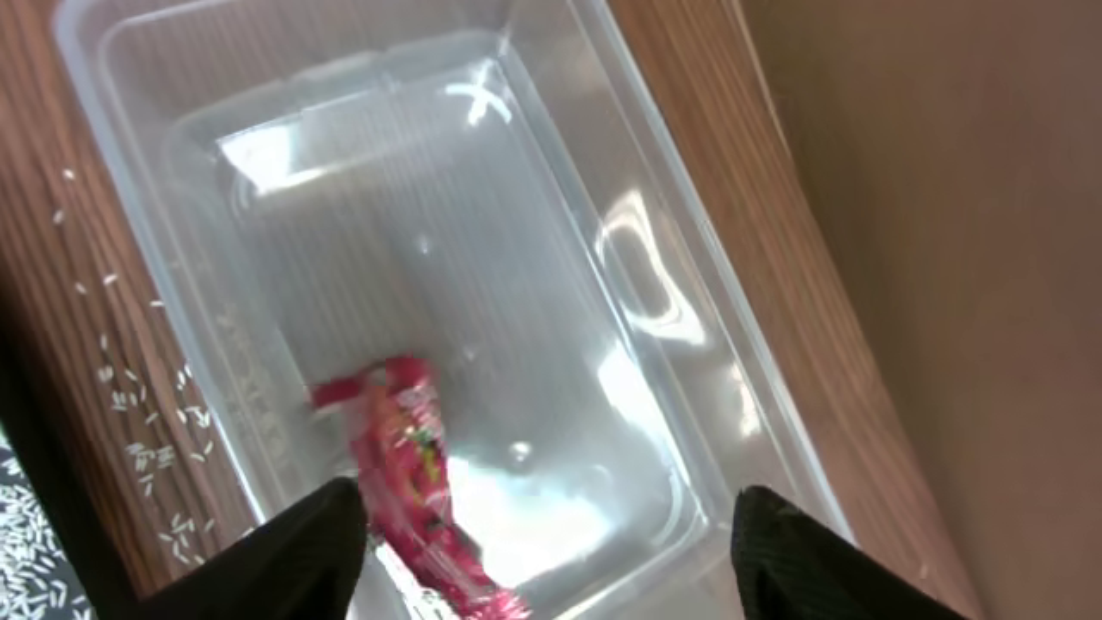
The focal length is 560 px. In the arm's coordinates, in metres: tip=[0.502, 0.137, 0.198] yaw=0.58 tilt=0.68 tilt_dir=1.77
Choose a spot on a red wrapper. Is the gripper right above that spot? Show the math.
Red wrapper: at (388, 396)
Going straight down, the gripper lands at: (450, 447)
Offset right in the picture ≈ -0.027 m
Offset up in the picture ≈ 0.020 m
Picture right, in the arm's axes = (cos(yaw), sin(yaw)) = (cos(0.58), sin(0.58)) = (0.836, 0.548)
Picture up, in the arm's axes = (-sin(yaw), cos(yaw)) = (-0.548, 0.836)
Move = offset right * picture right + offset up * picture up = -0.027 * (0.836, 0.548) + 0.020 * (-0.548, 0.836) = (-0.034, 0.002) m
Target = tip + move = (0.502, 0.137) + (-0.034, 0.002) = (0.468, 0.139) m
Distance to move = sqrt((-0.034)^2 + 0.002^2) = 0.034 m
Lined up (within 0.02 m)? 0.034 >= 0.02, so no
